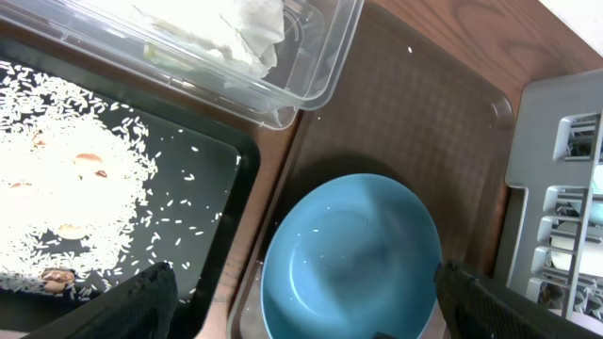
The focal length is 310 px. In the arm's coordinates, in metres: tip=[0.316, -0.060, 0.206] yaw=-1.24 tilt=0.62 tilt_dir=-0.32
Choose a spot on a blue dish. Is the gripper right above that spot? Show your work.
Blue dish: pixel (352, 260)
Spot straight below the gripper: (215, 209)
Offset right in the picture: about 0.149 m
Offset up in the picture: about -0.060 m
Picture right, in the arm's axes = (cos(yaw), sin(yaw)) = (cos(-1.24), sin(-1.24)) = (0.325, -0.946)
Picture up, in the arm's axes = (-sin(yaw), cos(yaw)) = (0.946, 0.325)
Move = offset right * picture right + offset up * picture up = 0.149 * (0.325, -0.946) + (-0.060) * (0.946, 0.325) = (-0.008, -0.160) m
Target = tip + move = (0.316, -0.060) + (-0.008, -0.160) = (0.308, -0.220) m
Length of the move = sqrt((-0.008)^2 + (-0.160)^2) = 0.160 m
Lined up (within 0.02 m)? 0.160 >= 0.02, so no
